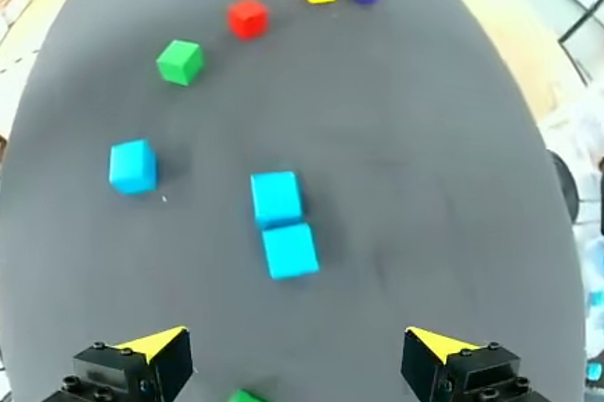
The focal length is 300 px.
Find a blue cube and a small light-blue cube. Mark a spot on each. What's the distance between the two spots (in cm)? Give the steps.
Blue cube: at (290, 253), depth ≈ 18.8 cm
Small light-blue cube: at (133, 158), depth ≈ 18.6 cm
Gap across the image ≈ 13.6 cm
Depth gap = 18.8 − 18.6 = 0.2 cm
Distance = √(gap across the image² + depth gap²) = √(13.6² + 0.2²) = 13.6 cm
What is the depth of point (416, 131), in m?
0.26
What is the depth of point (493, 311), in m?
0.23
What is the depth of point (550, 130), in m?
1.05
